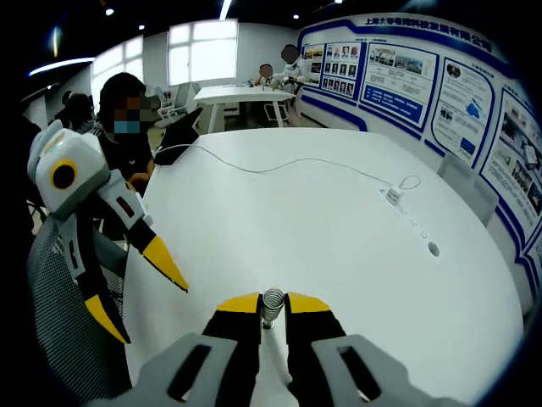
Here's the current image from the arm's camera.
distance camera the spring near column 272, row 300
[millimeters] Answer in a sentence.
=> Seen from the camera, the spring near column 272, row 300 lies at a depth of 113 mm.
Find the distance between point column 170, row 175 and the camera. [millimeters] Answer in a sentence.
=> Relative to the camera, point column 170, row 175 sits at a depth of 398 mm.
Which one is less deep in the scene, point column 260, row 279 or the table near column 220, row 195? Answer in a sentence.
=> Between point column 260, row 279 and the table near column 220, row 195, the lens is nearest to point column 260, row 279.
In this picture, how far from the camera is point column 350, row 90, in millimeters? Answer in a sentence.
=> Looking through the camera, point column 350, row 90 is about 2295 mm away.
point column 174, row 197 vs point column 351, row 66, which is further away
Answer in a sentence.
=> Given point column 174, row 197 and point column 351, row 66, the farther one from the lens is point column 351, row 66.
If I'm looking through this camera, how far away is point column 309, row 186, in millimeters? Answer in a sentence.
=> Point column 309, row 186 is at a depth of 399 mm.
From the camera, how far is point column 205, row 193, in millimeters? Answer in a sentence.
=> The depth at point column 205, row 193 is 355 mm.
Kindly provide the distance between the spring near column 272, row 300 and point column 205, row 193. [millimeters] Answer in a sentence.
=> The segment joining the spring near column 272, row 300 and point column 205, row 193 has a length of 297 mm.
